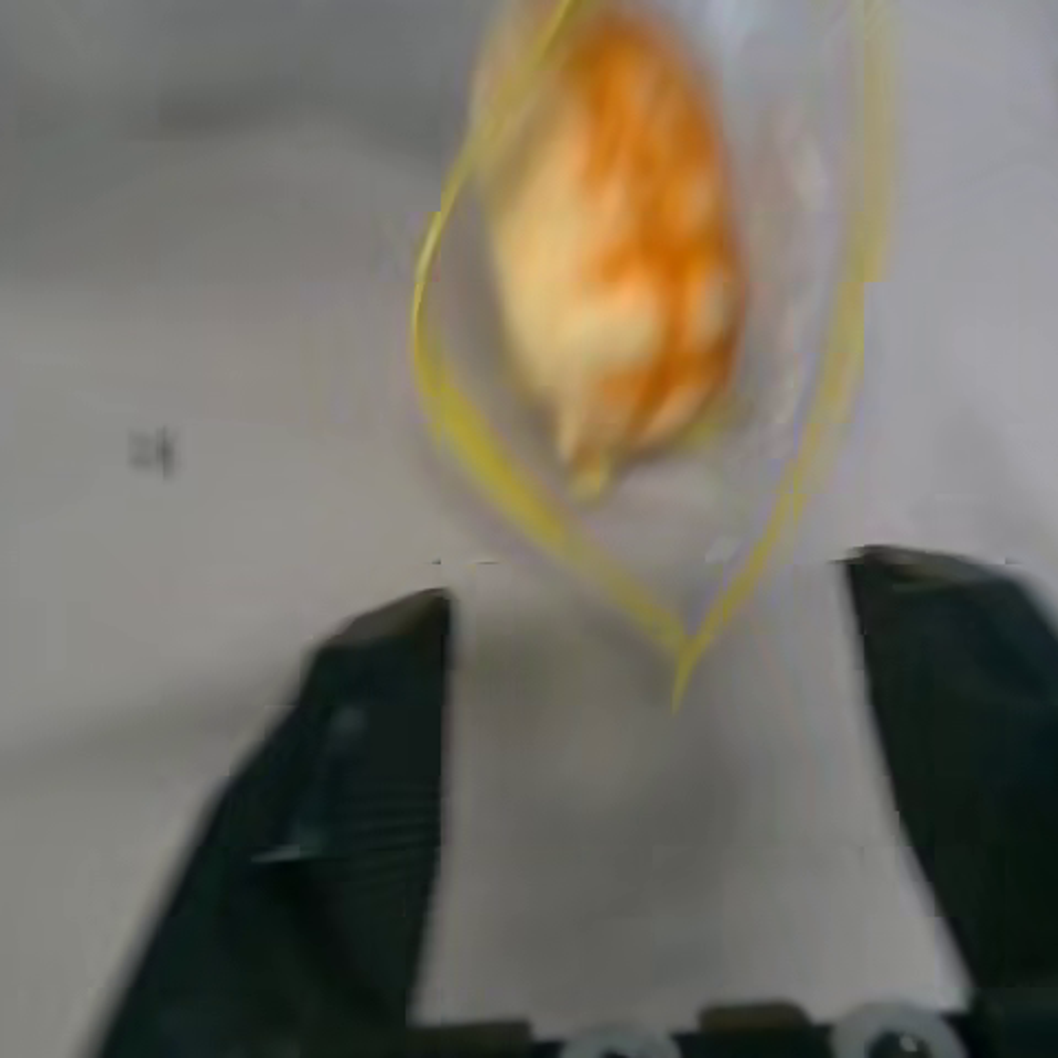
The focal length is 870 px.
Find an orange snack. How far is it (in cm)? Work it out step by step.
Location: (616, 241)
Edge pixels: (491, 269), (735, 233)
Size in pixels = √((735 - 491)² + (269 - 233)²) = 247 px
Actual size ≈ 5.5 cm
Depth = focal length · actual size / size in pixels = 870 · 5.5 / 247 = 19.4 cm
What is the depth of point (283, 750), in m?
0.071
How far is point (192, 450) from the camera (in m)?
0.170
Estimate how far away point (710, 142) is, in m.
0.190
